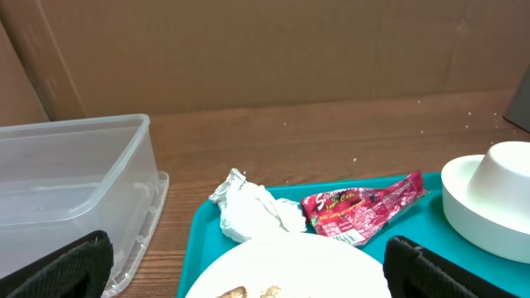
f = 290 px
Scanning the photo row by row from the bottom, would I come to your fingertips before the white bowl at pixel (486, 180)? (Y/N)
Y
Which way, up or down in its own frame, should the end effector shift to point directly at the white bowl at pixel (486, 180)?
down
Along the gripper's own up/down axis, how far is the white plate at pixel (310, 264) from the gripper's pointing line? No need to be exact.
down 135 mm
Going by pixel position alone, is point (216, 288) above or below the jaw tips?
below
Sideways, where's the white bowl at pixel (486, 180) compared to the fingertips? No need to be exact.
right 214 mm
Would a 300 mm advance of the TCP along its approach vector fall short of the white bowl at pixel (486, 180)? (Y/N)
N
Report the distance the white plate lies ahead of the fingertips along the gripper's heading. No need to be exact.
about 112 mm
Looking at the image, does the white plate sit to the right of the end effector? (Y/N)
Y
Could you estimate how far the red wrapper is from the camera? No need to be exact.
about 303 mm
